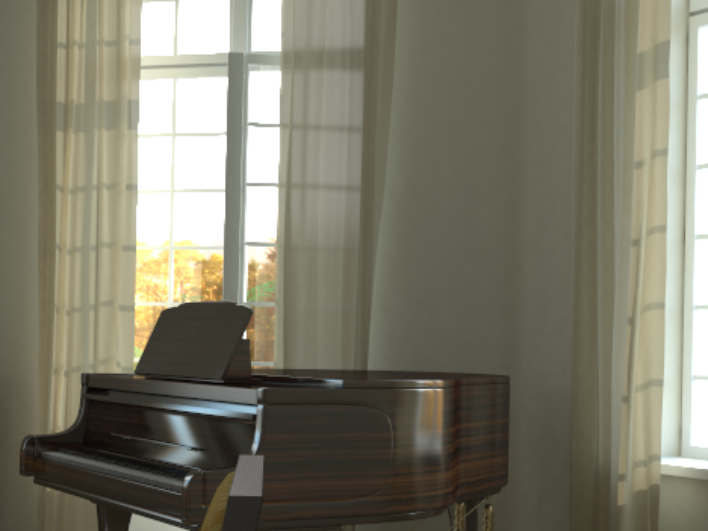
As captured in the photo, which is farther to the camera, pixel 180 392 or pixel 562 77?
pixel 562 77

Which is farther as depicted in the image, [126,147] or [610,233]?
[126,147]

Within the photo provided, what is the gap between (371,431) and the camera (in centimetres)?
425

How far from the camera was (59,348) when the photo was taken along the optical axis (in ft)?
21.0

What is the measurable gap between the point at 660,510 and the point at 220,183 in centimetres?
276

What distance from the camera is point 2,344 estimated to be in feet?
21.9

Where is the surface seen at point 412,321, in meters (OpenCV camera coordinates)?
(0.27, 0.26, 6.24)

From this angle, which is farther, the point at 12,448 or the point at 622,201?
the point at 12,448

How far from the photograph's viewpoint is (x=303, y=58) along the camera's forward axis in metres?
6.22

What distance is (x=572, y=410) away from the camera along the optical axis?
5435 millimetres

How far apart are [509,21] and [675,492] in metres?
2.27

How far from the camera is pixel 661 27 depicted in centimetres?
524

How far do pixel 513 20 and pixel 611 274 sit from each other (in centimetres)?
143

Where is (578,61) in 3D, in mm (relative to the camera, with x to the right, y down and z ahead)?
(902, -822, 5555)

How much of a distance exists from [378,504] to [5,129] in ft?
11.2

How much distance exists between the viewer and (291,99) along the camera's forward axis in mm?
6181

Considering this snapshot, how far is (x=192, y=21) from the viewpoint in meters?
6.89

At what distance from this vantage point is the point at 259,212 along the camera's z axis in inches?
256

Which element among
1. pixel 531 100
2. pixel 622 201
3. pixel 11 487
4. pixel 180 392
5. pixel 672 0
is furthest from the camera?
pixel 11 487

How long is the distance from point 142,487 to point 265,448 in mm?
500

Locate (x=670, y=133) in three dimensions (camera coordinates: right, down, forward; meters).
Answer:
(1.30, -0.54, 5.70)

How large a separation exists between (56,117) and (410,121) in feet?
5.64

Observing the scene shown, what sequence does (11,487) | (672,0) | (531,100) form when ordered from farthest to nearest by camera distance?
1. (11,487)
2. (531,100)
3. (672,0)
